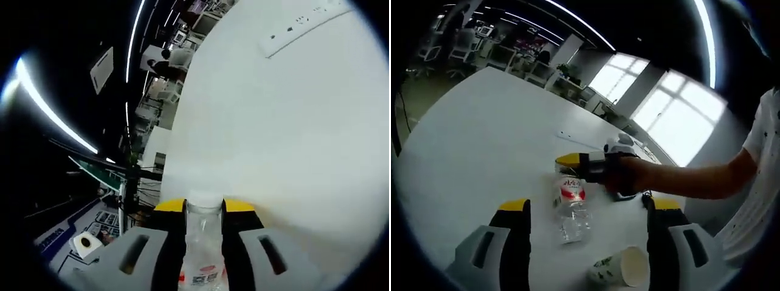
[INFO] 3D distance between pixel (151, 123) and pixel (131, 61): 2.84 m.
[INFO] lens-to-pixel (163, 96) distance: 2.90 m.
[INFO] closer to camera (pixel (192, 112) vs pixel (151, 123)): Pixel (192, 112).
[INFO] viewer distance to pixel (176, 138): 0.41 m.
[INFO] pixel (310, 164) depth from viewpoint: 0.07 m.
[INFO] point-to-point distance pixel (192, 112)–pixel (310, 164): 0.31 m.
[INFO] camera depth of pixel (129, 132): 4.72 m.
